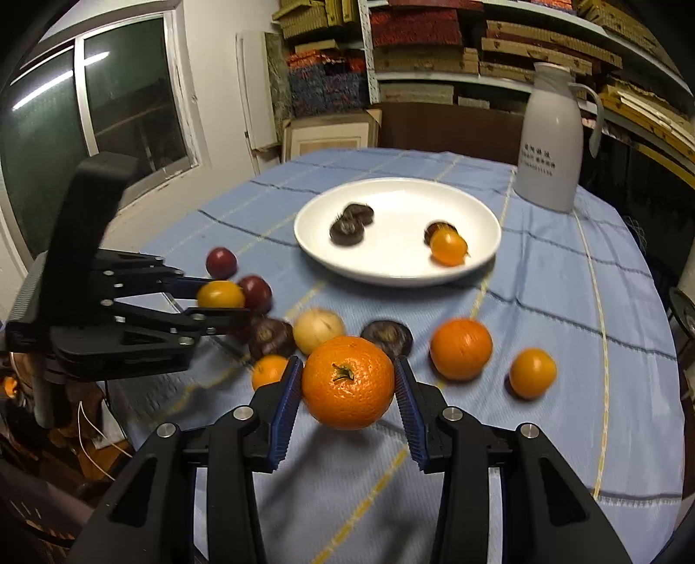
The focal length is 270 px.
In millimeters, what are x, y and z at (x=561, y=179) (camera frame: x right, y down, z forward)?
(390, -214, 342)

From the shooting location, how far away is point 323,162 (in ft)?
2.214

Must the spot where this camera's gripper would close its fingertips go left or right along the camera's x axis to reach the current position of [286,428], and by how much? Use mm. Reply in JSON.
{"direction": "left", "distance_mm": 22}

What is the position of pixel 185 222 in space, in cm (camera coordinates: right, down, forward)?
(-34.9, -15.5, 47.6)

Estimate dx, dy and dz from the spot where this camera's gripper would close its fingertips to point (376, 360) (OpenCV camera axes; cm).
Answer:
(1.0, -1.0, -2.0)

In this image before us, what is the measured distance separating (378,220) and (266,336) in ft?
0.772

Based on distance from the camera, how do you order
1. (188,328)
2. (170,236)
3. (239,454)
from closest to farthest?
(239,454) → (188,328) → (170,236)

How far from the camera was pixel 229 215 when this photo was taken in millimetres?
469

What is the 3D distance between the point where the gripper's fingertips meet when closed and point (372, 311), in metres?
0.121

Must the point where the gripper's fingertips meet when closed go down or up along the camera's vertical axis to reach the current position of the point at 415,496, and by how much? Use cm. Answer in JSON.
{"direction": "down", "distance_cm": 8.4}

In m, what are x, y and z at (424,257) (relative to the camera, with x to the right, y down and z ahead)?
(0.083, -0.043, 0.290)

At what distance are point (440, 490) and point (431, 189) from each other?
396mm

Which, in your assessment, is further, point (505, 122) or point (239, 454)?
point (505, 122)

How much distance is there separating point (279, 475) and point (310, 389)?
92mm

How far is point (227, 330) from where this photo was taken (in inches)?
6.93

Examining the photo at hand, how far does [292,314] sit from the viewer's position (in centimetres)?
25.4

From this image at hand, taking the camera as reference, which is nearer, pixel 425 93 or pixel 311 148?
pixel 425 93

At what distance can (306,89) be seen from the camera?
1.300 meters

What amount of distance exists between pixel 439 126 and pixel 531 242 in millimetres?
1057

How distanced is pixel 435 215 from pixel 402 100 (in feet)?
3.807

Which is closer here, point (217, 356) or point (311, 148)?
point (217, 356)

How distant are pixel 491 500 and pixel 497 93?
1447 millimetres

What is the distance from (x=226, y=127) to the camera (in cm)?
116.8

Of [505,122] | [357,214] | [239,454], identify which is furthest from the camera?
[505,122]

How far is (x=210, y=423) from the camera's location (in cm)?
16.5

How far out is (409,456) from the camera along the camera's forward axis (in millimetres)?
145

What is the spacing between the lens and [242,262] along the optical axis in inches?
13.29
